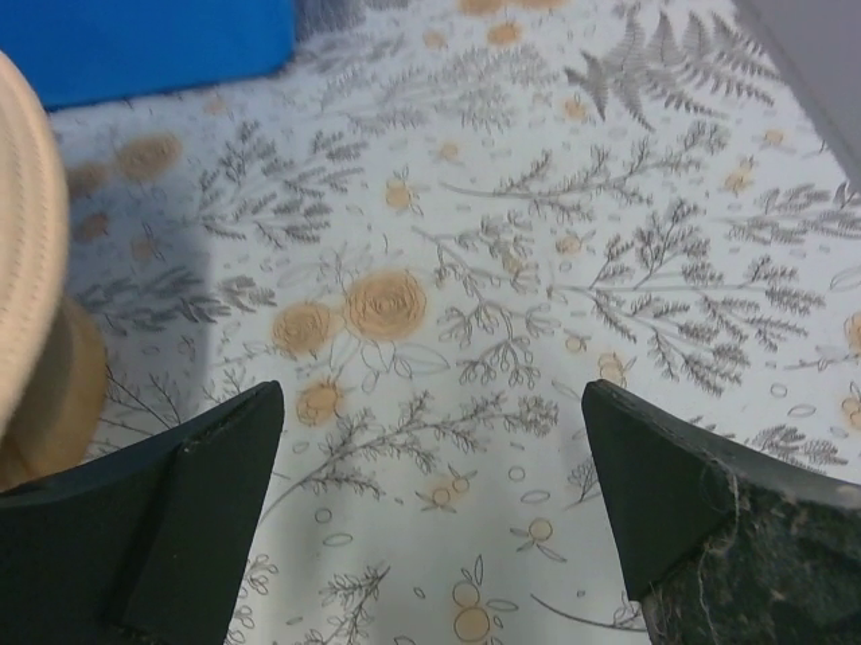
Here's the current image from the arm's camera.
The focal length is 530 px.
Prompt: Right or left: which way to slide the gripper toward the wooden stand seen at column 51, row 426?
Response: The wooden stand seen at column 51, row 426 is positioned to the gripper's left.

Prompt: How far should I advance the hand so its fingertips are level with the wooden stand seen at column 51, row 426?
Response: Looking down the gripper's axis, the fingertips are behind the wooden stand seen at column 51, row 426 by 2.3 centimeters.

